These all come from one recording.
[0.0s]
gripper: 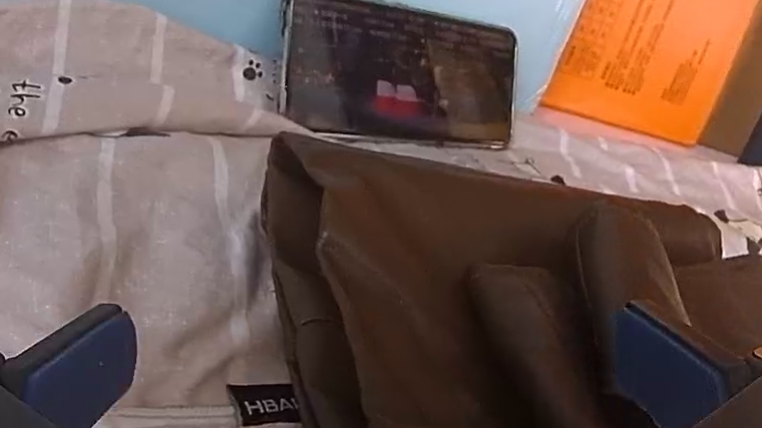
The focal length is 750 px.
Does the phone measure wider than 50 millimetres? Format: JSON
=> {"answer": true}
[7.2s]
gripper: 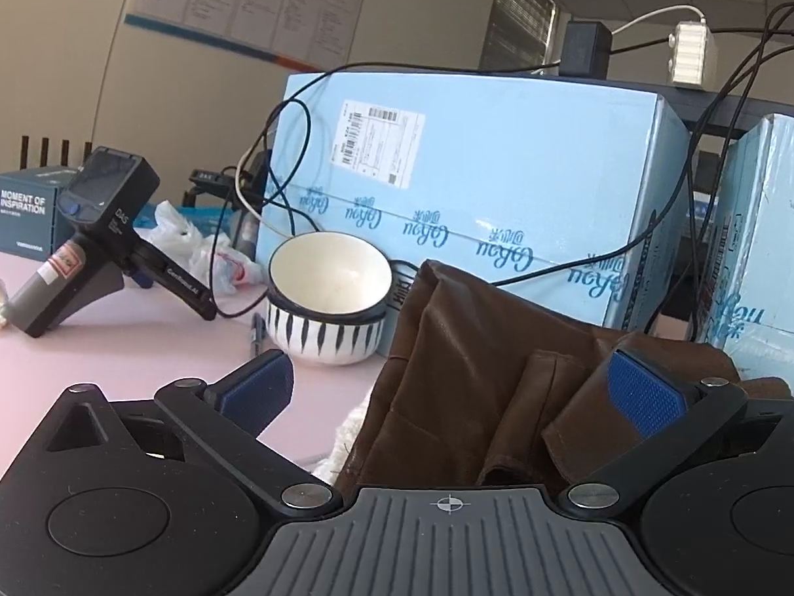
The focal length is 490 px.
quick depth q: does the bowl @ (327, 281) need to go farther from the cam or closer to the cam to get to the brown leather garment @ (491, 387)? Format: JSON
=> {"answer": "closer"}
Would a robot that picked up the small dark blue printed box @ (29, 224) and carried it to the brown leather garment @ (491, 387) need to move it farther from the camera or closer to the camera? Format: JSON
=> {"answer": "closer"}
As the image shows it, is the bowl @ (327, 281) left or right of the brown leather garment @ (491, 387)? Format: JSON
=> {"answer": "left"}
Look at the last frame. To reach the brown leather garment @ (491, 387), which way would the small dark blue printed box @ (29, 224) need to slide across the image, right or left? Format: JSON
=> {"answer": "right"}
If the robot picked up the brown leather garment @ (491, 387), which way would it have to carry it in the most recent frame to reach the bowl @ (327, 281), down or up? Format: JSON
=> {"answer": "up"}
